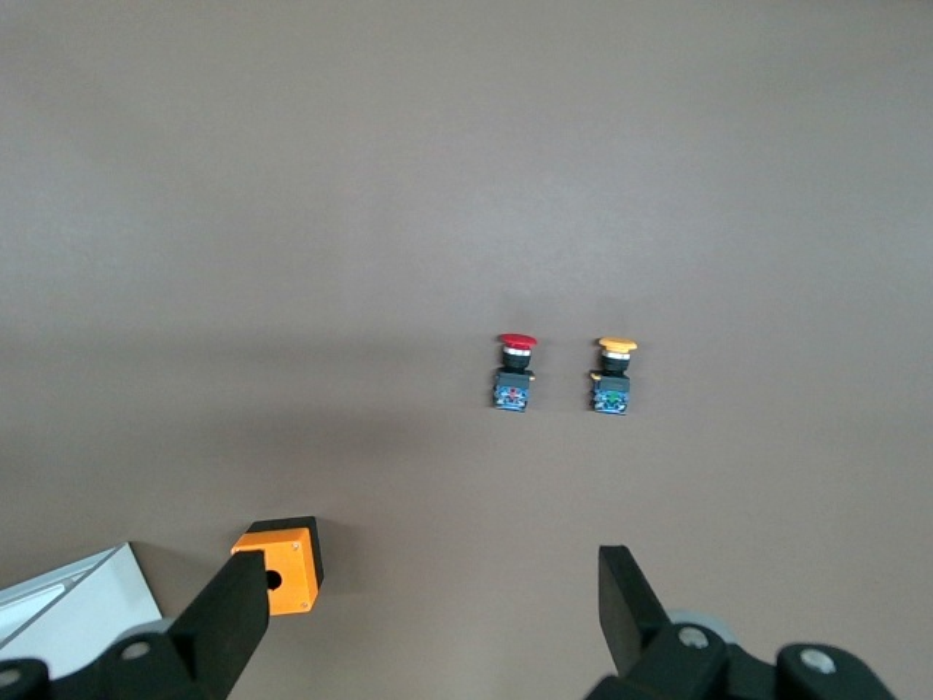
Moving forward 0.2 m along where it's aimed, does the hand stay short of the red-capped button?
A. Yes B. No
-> A
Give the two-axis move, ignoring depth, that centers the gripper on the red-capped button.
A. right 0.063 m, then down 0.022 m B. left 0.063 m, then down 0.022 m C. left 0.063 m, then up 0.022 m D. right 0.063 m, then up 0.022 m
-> D
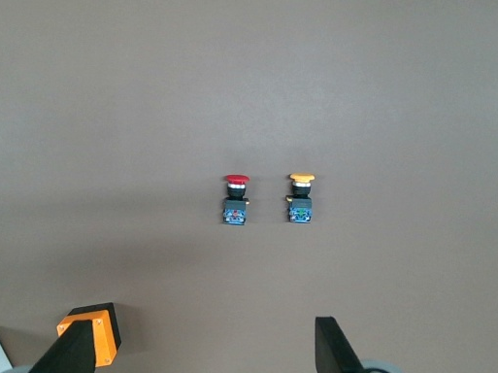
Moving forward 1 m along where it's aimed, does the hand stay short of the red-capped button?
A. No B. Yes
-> A
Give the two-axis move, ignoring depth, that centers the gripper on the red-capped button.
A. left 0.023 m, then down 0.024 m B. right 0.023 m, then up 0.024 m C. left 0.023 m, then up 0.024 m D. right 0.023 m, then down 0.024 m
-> B
